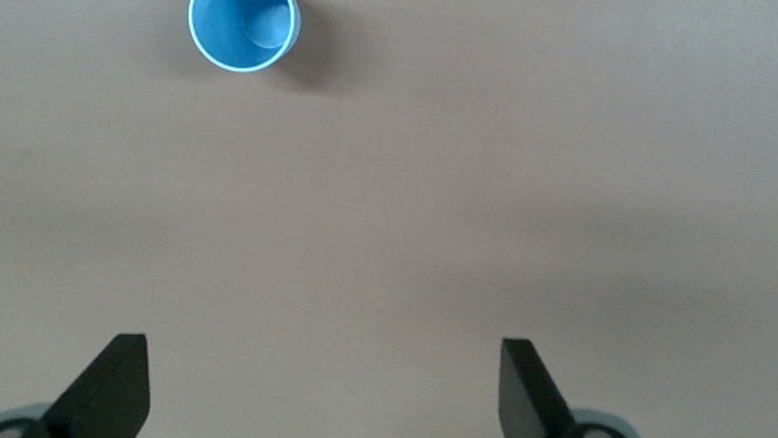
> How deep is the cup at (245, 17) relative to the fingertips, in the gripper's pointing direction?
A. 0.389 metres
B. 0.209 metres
A
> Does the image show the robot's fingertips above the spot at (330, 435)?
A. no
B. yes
B
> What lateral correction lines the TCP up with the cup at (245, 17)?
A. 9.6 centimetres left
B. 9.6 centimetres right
A
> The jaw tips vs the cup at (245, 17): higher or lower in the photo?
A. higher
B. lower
B
